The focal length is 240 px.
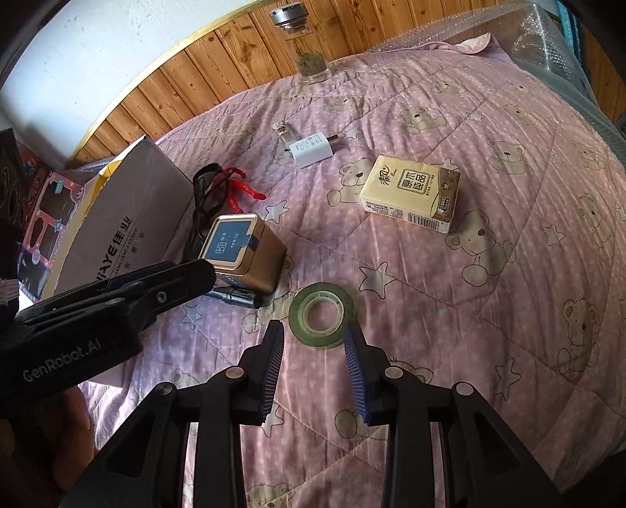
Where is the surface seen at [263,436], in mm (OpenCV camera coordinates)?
(-37, 127, 143)

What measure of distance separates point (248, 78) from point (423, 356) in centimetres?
67.5

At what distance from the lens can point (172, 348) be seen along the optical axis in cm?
20.5

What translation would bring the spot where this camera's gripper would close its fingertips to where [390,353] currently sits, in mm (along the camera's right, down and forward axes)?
(50, 21, 15)

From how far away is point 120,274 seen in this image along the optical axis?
21.6 cm

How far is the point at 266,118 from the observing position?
0.347 meters

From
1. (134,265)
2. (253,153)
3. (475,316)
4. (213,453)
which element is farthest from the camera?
(253,153)

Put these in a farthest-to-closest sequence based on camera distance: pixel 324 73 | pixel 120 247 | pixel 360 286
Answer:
pixel 324 73 → pixel 120 247 → pixel 360 286

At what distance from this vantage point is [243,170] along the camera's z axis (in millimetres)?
291

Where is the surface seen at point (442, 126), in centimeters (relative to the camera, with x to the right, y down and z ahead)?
(15.2, -16.4, 21.9)

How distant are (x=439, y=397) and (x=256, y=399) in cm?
6.0

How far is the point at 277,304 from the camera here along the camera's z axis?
0.623 feet

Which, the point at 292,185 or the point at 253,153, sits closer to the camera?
the point at 292,185

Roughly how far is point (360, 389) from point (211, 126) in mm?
560

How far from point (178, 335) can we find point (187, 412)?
0.585 feet

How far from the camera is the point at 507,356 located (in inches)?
4.40

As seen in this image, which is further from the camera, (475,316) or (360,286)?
(360,286)

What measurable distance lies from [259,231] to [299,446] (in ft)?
0.521

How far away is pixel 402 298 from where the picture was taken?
0.158 metres

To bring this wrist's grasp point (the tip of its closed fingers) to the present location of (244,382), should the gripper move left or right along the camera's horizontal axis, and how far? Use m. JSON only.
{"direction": "left", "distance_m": 0.024}

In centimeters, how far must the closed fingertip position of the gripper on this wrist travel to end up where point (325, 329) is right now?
3.9

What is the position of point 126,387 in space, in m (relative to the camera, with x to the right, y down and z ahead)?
(-0.232, 0.152, 0.204)

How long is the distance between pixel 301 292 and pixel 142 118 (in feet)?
2.497

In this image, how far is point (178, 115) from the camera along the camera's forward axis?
1.716 feet

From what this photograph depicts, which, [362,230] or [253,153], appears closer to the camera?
[362,230]

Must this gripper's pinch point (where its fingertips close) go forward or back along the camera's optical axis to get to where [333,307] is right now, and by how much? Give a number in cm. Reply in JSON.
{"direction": "forward", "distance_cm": 4.3}

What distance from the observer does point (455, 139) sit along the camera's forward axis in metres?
0.204
